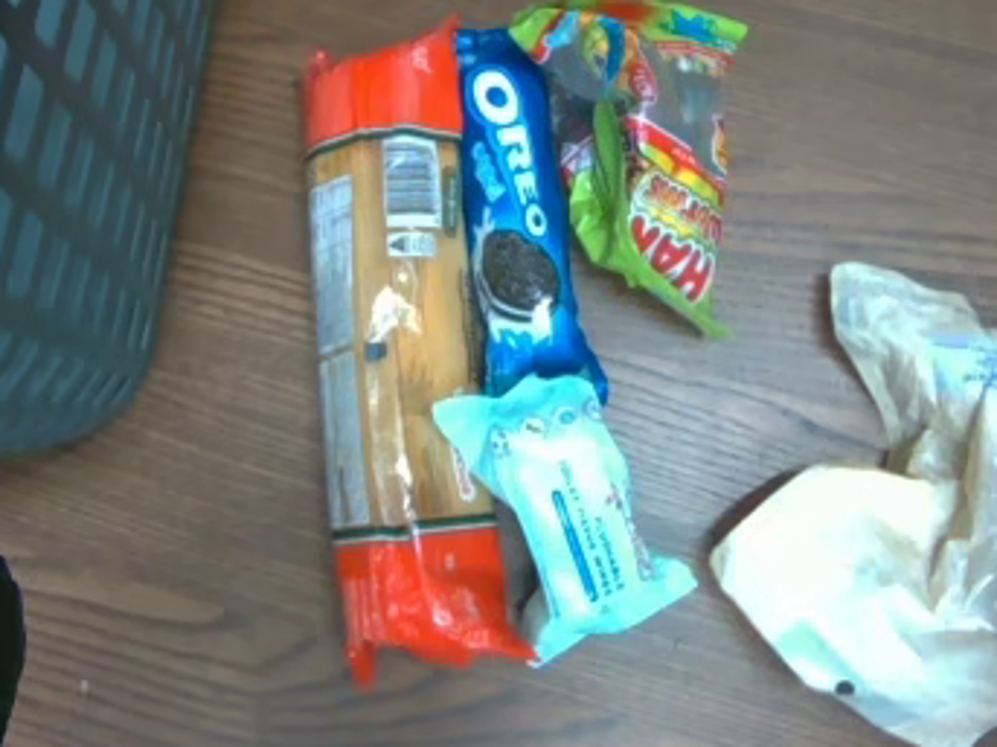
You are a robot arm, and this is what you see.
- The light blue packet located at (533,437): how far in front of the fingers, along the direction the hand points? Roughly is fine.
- 263 millimetres
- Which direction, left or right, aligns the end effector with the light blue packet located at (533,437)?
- Right
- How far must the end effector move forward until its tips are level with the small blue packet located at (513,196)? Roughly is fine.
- 349 millimetres
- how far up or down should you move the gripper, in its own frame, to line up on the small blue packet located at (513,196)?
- Down: 92 millimetres
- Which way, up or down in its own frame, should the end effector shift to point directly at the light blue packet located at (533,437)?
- Down
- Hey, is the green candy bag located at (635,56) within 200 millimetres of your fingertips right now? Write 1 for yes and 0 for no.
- 0
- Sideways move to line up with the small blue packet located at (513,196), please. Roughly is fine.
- Right: 3 millimetres
